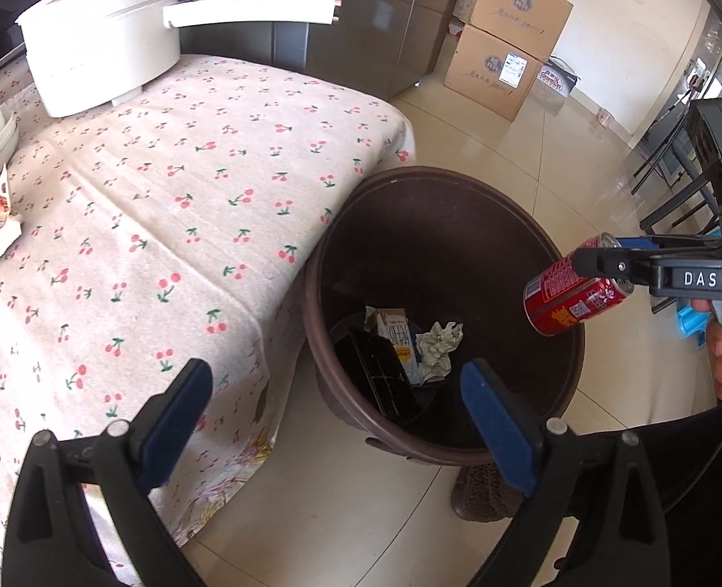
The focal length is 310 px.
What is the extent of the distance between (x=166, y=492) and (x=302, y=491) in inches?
12.21

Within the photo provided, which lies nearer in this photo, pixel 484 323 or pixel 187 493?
pixel 187 493

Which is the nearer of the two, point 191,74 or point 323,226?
point 323,226

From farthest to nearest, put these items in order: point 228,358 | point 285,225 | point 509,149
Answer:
1. point 509,149
2. point 285,225
3. point 228,358

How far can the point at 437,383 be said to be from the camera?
453 mm

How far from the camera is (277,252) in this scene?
0.560 feet

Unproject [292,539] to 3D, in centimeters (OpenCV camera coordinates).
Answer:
(-8.9, 36.2, 33.8)

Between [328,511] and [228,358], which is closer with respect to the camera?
[228,358]

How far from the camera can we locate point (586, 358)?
1.926ft

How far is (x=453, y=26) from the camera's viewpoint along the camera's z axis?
1468 millimetres

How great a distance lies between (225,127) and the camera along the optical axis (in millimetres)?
224

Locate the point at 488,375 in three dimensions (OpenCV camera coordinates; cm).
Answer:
(4.3, 2.8, 9.6)

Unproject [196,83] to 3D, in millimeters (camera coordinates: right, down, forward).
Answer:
(-187, -242, 259)

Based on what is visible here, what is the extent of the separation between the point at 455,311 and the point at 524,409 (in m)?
0.369

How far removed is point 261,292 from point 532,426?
140 mm

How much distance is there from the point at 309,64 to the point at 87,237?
0.426 metres

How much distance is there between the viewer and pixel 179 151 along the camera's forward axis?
0.657 feet

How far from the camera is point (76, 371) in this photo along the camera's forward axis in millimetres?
111

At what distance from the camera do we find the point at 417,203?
30.5cm

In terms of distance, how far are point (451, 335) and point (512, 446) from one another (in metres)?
0.376

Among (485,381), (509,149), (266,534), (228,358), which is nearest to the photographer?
(485,381)

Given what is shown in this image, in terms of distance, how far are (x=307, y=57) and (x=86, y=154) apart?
1.173ft

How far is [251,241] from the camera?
0.557 ft
